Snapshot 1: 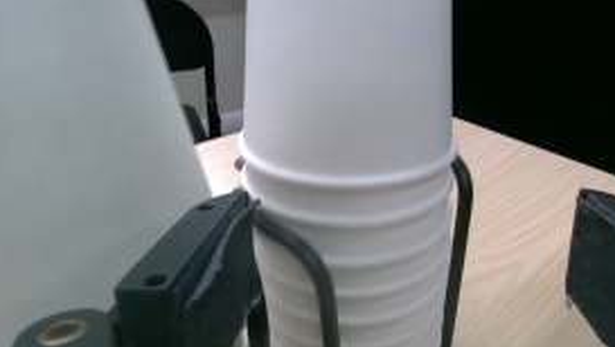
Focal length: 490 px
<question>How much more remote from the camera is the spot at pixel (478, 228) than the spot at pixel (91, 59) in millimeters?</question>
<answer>~281 mm</answer>
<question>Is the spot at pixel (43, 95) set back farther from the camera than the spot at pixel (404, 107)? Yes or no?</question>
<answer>no</answer>
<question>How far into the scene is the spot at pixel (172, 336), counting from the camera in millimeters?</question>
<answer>~70 mm</answer>
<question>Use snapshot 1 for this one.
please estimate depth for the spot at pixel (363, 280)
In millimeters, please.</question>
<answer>~182 mm</answer>
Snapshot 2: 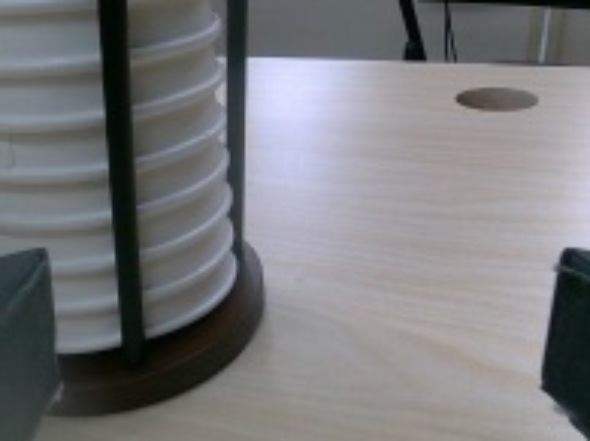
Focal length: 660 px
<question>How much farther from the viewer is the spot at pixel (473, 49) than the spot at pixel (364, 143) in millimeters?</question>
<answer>~1202 mm</answer>
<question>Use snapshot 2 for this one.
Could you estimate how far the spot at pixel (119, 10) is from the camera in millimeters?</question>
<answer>~145 mm</answer>
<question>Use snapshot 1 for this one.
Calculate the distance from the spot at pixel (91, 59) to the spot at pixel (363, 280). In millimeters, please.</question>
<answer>~118 mm</answer>
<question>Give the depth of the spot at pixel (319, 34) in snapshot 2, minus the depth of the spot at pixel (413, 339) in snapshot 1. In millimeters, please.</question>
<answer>1478 mm</answer>
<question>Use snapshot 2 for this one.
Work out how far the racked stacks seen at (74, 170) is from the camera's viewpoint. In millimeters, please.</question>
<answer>~163 mm</answer>
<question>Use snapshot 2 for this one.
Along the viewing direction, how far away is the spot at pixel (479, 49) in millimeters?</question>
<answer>~1571 mm</answer>
